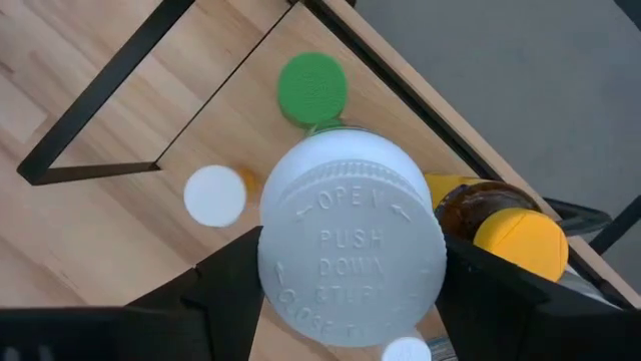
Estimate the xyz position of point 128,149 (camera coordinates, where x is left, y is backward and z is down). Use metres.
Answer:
(0.201, -0.342, -0.035)

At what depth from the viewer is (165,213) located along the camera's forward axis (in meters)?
0.350

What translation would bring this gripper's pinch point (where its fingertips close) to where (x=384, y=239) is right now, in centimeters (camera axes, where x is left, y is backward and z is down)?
(-0.6, 2.6, -0.4)

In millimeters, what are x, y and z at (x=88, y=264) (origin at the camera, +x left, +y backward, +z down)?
(252, -352, 89)

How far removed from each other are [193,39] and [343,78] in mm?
214

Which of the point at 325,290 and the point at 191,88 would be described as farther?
the point at 191,88

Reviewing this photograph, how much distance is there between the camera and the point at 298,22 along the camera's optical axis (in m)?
0.292

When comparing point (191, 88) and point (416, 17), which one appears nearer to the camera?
point (191, 88)

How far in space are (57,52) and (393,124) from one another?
1.139ft

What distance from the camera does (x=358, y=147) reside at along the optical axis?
98 mm

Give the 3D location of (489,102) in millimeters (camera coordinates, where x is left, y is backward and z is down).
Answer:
(-620, -1175, -292)

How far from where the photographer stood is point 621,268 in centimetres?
122.8

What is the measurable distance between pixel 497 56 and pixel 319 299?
134.2cm

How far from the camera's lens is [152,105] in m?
0.338

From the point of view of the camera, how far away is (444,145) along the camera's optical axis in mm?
301

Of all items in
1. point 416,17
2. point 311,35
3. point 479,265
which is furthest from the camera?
point 416,17

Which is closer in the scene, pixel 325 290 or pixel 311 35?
pixel 325 290

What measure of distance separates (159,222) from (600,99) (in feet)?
4.930

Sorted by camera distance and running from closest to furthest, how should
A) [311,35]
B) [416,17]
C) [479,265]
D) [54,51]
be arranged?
[479,265]
[311,35]
[54,51]
[416,17]

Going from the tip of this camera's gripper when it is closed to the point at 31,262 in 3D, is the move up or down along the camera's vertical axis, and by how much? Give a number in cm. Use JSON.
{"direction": "down", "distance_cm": 6.8}

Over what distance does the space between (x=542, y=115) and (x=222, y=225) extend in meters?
1.327

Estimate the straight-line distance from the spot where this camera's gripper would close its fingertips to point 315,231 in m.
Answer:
0.029

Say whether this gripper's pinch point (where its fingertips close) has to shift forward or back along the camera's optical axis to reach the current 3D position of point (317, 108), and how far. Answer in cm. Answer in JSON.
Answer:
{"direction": "forward", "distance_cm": 9.3}

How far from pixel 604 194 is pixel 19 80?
164.2cm

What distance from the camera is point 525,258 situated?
0.172m

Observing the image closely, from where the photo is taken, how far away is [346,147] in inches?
3.84

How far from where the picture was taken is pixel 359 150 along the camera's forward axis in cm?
9.7
